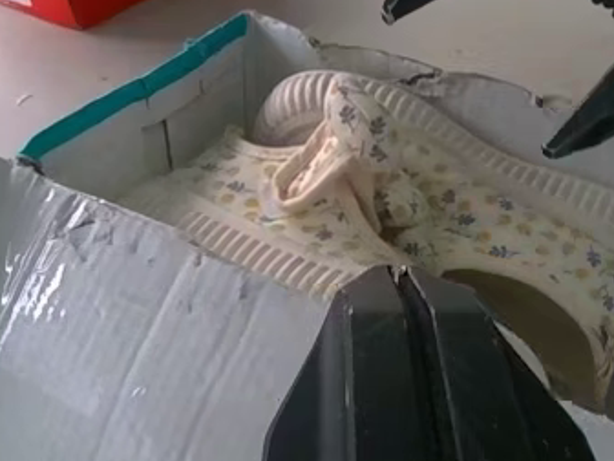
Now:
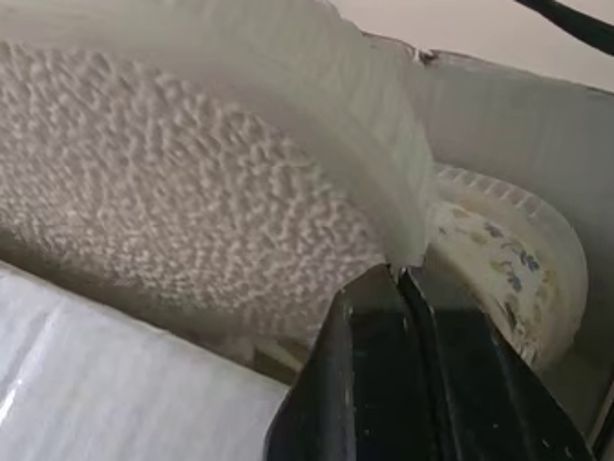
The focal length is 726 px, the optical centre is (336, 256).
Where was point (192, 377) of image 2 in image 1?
hidden
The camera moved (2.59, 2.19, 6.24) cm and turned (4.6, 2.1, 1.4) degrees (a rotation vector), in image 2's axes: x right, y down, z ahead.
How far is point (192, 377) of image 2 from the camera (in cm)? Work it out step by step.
In image 1: hidden, so can't triangulate
Depth ≈ 9.9 cm
